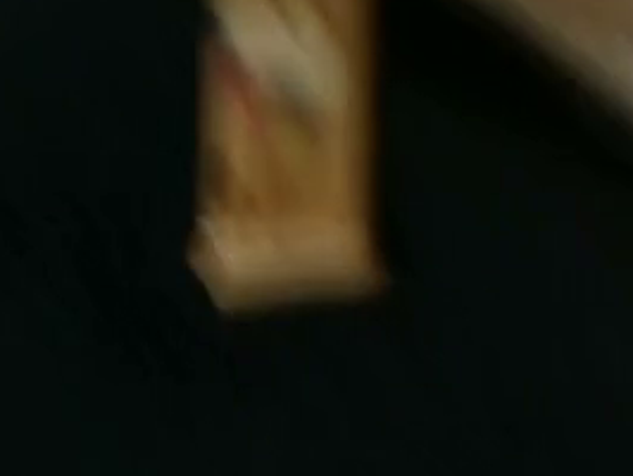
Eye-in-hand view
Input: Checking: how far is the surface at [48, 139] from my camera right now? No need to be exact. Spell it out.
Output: fifty-two centimetres
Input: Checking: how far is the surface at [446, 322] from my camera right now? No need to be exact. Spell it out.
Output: forty-eight centimetres
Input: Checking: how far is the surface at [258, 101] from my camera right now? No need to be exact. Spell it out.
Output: fifty-one centimetres
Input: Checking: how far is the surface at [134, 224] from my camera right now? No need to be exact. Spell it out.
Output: fifty-one centimetres
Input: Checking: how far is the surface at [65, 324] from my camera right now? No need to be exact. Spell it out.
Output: fifty centimetres
